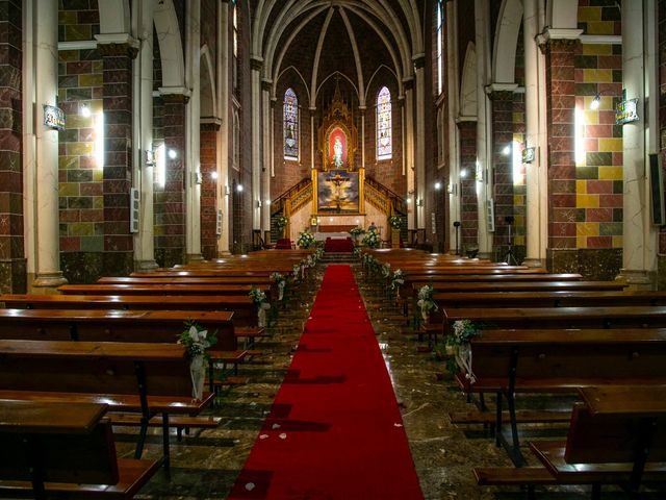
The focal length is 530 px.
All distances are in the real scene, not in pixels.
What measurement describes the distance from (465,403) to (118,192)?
8.86 meters

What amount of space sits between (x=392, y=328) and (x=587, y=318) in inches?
171

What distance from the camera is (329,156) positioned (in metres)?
41.1

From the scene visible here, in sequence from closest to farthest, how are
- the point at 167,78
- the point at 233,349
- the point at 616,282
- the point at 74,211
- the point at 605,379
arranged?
the point at 605,379 → the point at 233,349 → the point at 616,282 → the point at 74,211 → the point at 167,78

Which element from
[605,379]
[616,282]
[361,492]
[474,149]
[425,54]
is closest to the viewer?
[361,492]

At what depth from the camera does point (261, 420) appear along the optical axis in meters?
4.50

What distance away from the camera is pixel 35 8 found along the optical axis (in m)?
8.47

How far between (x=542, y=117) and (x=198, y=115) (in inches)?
416

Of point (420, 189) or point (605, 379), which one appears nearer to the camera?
point (605, 379)

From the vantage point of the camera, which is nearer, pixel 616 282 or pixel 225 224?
pixel 616 282

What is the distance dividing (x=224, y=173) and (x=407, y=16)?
1786 centimetres

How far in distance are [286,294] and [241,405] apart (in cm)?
649

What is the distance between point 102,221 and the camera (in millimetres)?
12008

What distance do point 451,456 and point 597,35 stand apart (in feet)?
37.8

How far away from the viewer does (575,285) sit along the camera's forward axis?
6996 mm

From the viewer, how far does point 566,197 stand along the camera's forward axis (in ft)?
35.6

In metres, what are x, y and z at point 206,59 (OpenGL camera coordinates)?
(-4.61, 6.93, -19.19)

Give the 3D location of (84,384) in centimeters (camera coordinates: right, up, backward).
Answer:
(-172, -94, -365)

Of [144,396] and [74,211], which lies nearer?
[144,396]

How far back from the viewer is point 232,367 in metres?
6.49

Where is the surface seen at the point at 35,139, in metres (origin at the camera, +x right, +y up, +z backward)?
(-4.78, 1.78, -8.47)

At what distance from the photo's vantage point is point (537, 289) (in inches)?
279

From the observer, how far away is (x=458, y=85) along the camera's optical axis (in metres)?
20.4
